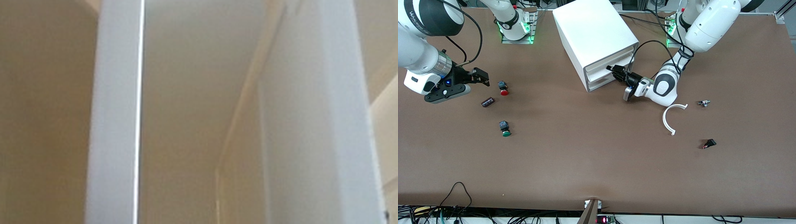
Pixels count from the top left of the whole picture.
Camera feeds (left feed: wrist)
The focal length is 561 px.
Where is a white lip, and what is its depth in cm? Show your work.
Position in the image: (110, 149)
Edge pixels: (88, 147), (139, 150)
Size in pixels = √((139 - 88)² + (150 - 147)²) = 51 px
Physical size ≈ 1.2 cm
Distance from the camera = focal length × physical size / size in pixels = 561 × 1.2 / 51 = 13.2 cm
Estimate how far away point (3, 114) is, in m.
0.24
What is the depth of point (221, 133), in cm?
31.7
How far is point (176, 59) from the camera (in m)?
0.25
